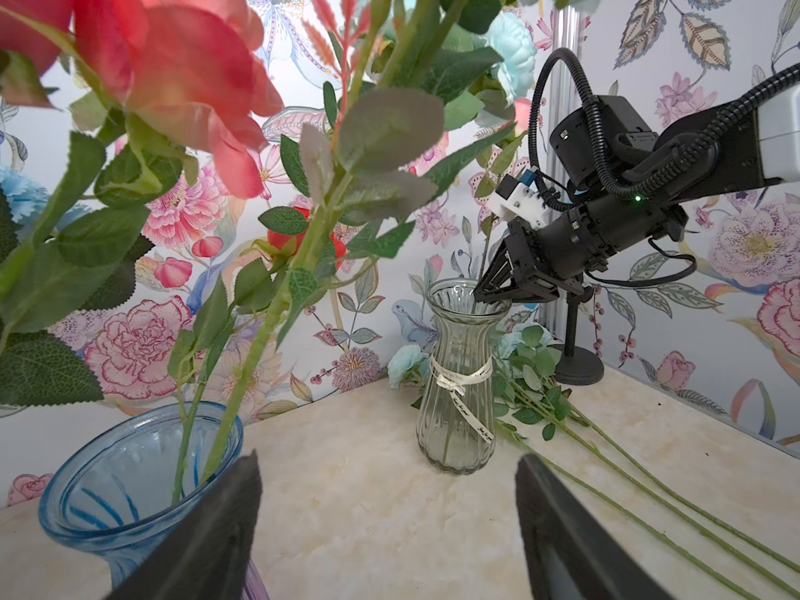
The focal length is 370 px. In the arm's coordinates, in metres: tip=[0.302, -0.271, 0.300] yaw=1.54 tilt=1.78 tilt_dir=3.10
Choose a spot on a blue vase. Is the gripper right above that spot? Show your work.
Blue vase: at (107, 513)
Where the gripper would land: below the image
Error right in the image ≈ -0.168 m
Error up in the image ≈ 0.092 m
Image right, in the arm's axes = (cos(yaw), sin(yaw)) = (cos(1.54), sin(1.54)) = (0.031, 1.000)
Image up, in the arm's axes = (-sin(yaw), cos(yaw)) = (-1.000, 0.031)
Move = error right × image right + error up × image up = -0.168 × (0.031, 1.000) + 0.092 × (-1.000, 0.031) = (-0.097, -0.165) m
Goal = tip + move = (0.302, -0.271) + (-0.097, -0.165) = (0.205, -0.436) m
Distance to move = √((-0.097)² + (-0.165)²) = 0.191 m
Lined up (within 0.02 m)? 0.191 ≥ 0.02, so no
